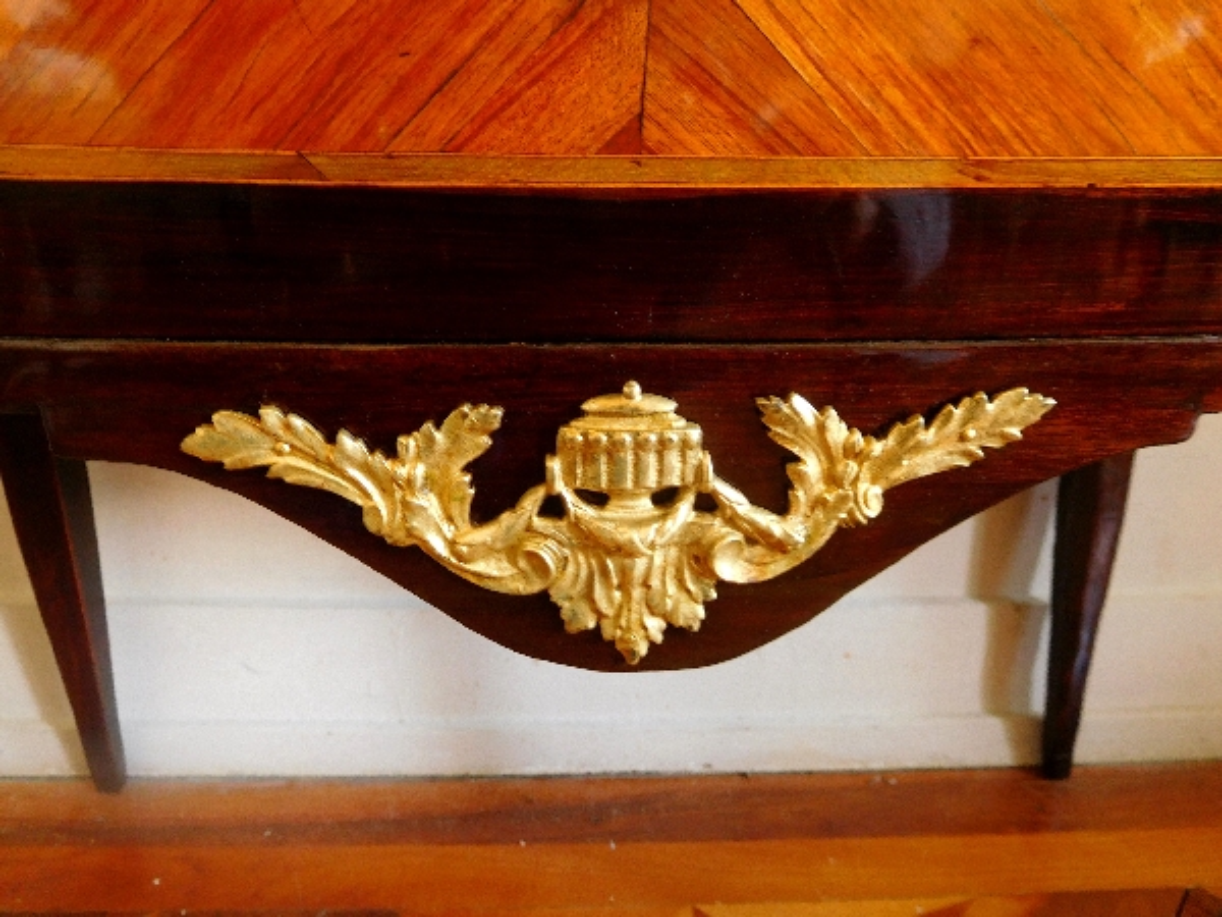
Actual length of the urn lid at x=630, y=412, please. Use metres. 0.034 metres
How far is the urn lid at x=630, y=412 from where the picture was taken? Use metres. 0.408 metres
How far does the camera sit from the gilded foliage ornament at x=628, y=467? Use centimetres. 41.3 centimetres
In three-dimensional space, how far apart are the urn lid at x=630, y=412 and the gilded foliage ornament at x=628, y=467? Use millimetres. 16 millimetres
